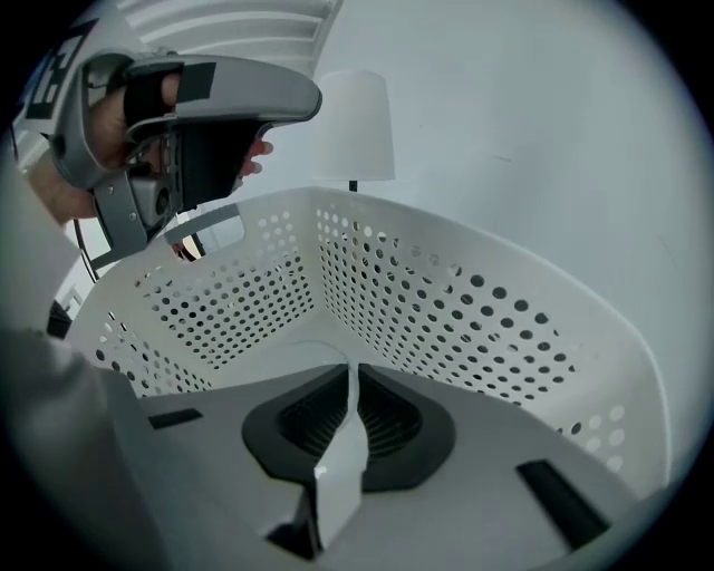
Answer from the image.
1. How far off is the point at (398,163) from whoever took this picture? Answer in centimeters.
The point at (398,163) sits about 56 cm away.
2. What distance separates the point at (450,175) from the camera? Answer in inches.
The depth is 17 in.
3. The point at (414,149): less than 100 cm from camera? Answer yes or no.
Yes
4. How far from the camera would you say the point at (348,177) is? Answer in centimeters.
Roughly 24 cm.
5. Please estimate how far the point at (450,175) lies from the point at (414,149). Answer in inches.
About 7 in.
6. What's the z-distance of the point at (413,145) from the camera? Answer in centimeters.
Depth: 48 cm.
